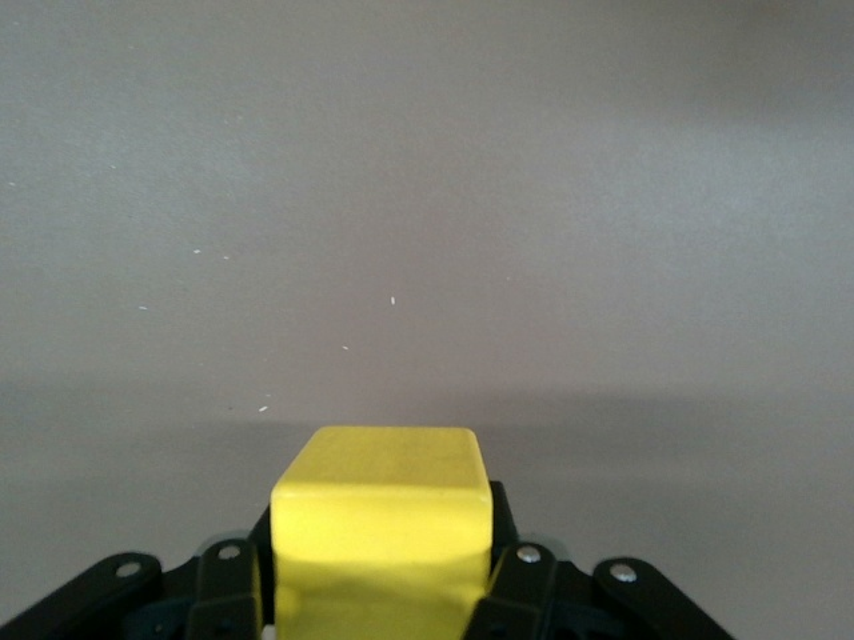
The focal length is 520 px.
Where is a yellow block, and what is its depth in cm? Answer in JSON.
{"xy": [380, 510], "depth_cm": 11.7}
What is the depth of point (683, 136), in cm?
24.7
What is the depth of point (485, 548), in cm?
11.8
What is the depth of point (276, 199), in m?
0.234
